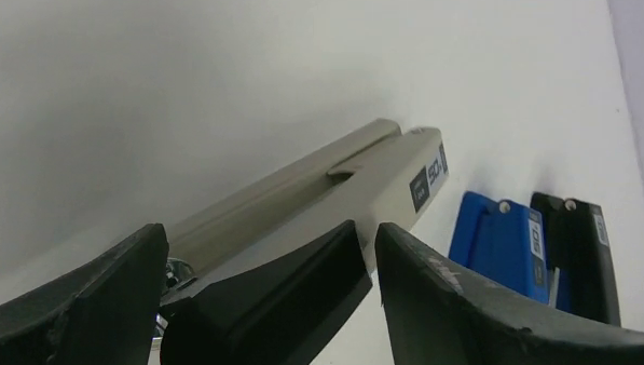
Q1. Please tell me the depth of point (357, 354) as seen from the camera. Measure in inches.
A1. roughly 9.2 inches

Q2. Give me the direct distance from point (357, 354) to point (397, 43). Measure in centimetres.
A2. roughly 15.4 centimetres

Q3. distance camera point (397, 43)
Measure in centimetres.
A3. roughly 23.1 centimetres

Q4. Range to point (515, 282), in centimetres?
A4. roughly 24.7 centimetres

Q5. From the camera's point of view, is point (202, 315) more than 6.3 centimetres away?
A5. yes

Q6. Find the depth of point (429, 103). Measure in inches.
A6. roughly 9.8 inches

